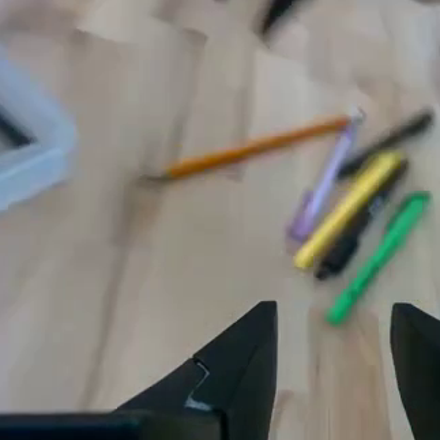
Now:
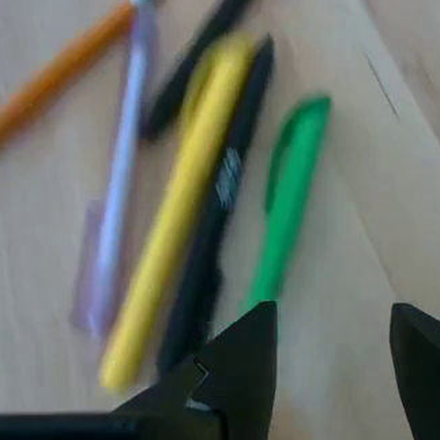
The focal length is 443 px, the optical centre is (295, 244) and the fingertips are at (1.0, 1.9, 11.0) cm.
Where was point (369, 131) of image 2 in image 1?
out of view
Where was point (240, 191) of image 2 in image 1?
[376, 217]
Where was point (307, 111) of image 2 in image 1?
[420, 195]
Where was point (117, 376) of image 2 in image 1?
[304, 261]
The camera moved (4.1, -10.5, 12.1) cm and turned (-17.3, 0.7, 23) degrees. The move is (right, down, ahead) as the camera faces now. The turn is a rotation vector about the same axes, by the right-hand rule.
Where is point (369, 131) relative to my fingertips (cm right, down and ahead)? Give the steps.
In image 1: out of view, so can't triangulate
Depth by eye: about 17.7 cm
Right of the camera = (x - centre x) * depth / focal length = (369 - 295) * 17.7 / 443 = 3.0 cm
Down from the camera = (y - centre y) * depth / focal length = (131 - 244) * 17.7 / 443 = -4.5 cm
Offset = (right, down, depth) - fingertips = (3.0, -4.5, 17.7) - (1.0, 1.9, 11.0) = (2.0, -6.4, 6.7) cm
Between the fingers? no
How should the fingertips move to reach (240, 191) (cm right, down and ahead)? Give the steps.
In image 1: (376, 217)
Lens distortion: small
Without the rotation = (376, 217) rotated by (17.3, -0.7, -23) degrees = (330, 48)
Disparity in y = 48 - 191 = -143 px
Pixels from centre = 48 - 244 = -196 px
Depth = (focal length * move down - pixels from centre * move ahead) / disparity = (443 * (-10.5) - (-196) * 12.1) / (-143) = (-4651.5 - (-2371.6)) / (-143) = -2279.9 / (-143) = 15.9 cm
Right of the camera = (x - centre x) * depth / focal length = (240 - 295) * 15.9 / 443 = -2.0 cm
Down from the camera = (y - centre y) * depth / focal length = (191 - 244) * 15.9 / 443 = -1.9 cm
Offset = (right, down, depth) - fingertips = (-2.0, -1.9, 15.9) - (1.0, 1.9, 11.0) = (-3.0, -3.8, 4.9) cm
Between the fingers? no
